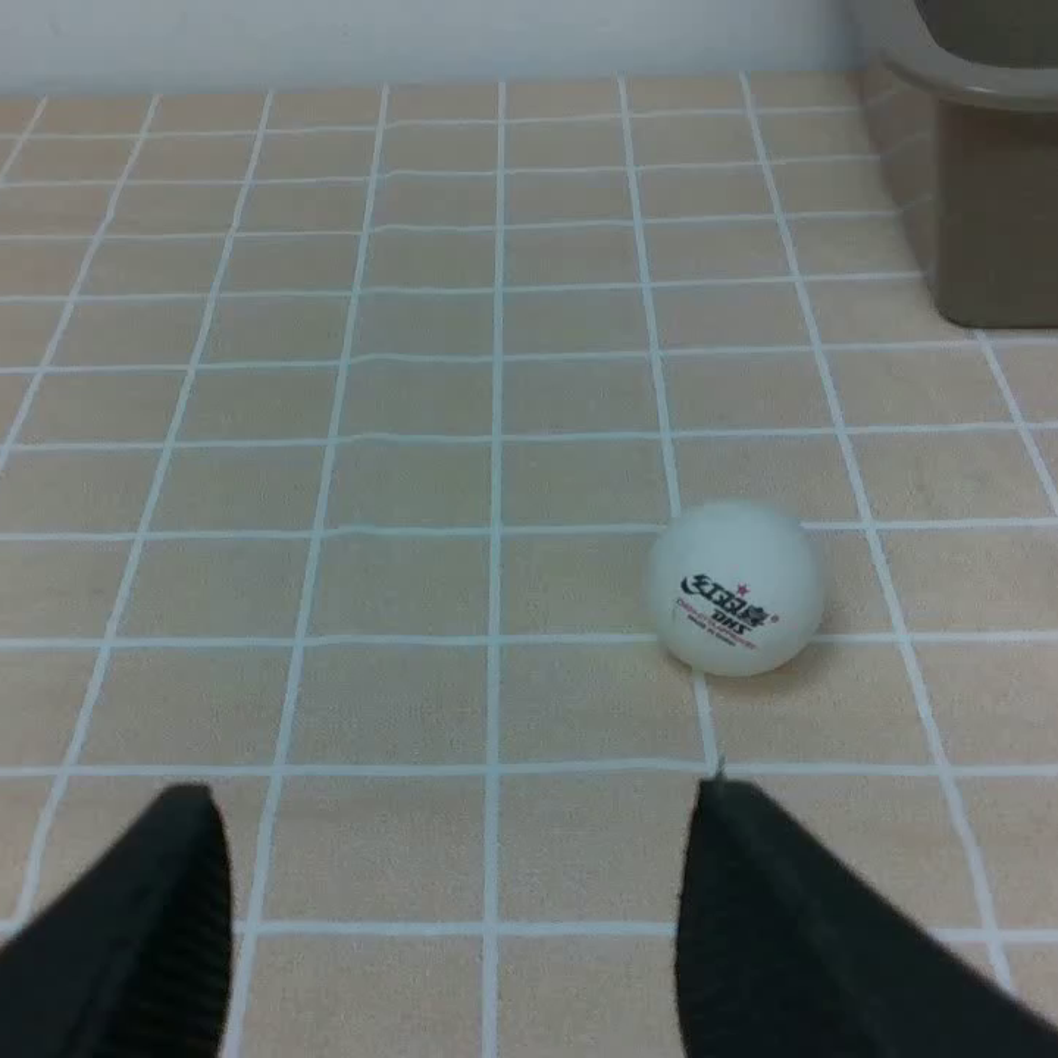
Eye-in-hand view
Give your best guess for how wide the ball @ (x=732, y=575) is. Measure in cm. The real-world width of the ball @ (x=732, y=575) is close to 3.8 cm.
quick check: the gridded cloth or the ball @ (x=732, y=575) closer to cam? The nearer to the camera, of the gridded cloth and the ball @ (x=732, y=575), is the ball.
